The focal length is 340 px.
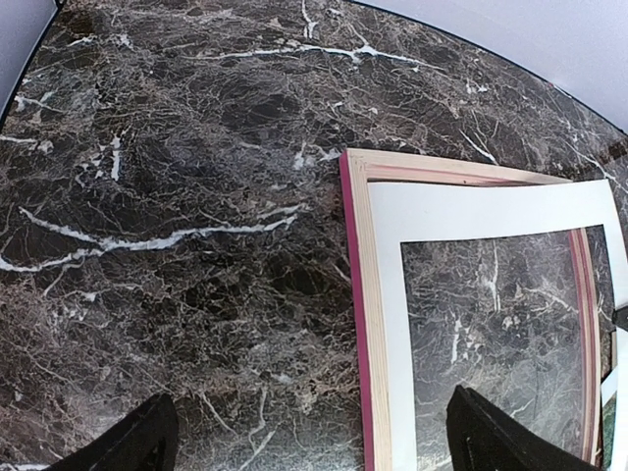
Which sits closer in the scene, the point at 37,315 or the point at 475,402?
the point at 475,402

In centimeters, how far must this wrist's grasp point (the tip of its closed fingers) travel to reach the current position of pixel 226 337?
14.2

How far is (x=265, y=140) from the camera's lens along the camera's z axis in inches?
10.45

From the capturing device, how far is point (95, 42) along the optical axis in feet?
0.819

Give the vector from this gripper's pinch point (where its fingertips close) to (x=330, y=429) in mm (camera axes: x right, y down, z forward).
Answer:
(16, 89, 129)

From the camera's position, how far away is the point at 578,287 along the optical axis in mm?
327

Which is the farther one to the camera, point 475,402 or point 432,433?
point 432,433

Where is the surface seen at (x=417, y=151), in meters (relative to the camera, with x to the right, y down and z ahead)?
(0.106, -0.081, 0.302)

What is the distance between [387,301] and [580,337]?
29.4cm

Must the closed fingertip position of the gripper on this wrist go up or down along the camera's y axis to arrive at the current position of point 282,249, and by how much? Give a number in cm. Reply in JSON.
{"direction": "up", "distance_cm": 4.4}

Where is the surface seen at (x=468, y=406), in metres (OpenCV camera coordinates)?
(0.046, 0.048, 0.079)

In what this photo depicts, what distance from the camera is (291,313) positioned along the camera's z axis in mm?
237

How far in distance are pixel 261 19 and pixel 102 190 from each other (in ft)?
0.766

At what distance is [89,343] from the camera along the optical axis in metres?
0.196

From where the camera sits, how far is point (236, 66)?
27.7cm

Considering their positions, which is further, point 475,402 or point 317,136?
point 317,136

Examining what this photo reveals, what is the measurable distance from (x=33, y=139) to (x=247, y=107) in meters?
0.194

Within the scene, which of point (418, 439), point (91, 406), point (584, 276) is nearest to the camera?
point (91, 406)

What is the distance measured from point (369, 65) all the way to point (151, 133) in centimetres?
22.6

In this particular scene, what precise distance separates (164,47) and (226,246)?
203mm

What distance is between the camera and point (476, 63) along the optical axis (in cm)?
37.3

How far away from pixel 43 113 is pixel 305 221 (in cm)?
25.5

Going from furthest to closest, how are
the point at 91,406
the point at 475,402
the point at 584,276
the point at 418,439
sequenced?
the point at 584,276
the point at 418,439
the point at 91,406
the point at 475,402

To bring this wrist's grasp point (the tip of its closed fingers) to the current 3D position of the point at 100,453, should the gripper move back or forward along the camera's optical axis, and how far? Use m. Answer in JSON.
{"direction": "back", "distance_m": 0.037}

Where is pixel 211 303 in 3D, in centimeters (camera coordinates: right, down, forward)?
(-6.5, 4.7, 22.5)

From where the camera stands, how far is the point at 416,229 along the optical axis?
0.899 ft

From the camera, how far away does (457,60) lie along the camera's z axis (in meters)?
0.362
